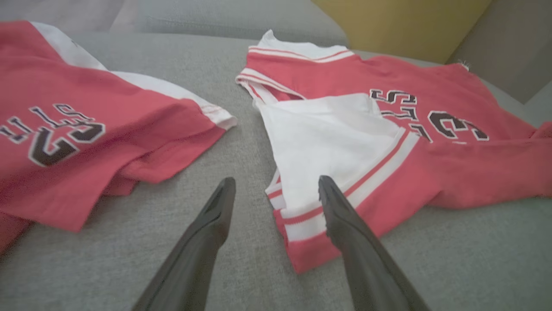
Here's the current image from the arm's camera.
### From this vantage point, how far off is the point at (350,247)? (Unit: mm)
~73 mm

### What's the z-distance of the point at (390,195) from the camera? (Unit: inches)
~5.9 in

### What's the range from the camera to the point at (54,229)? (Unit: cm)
~10.6 cm

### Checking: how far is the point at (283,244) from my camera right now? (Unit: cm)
~12.9 cm

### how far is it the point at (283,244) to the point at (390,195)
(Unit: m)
~0.084 m

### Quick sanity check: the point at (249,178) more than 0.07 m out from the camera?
yep

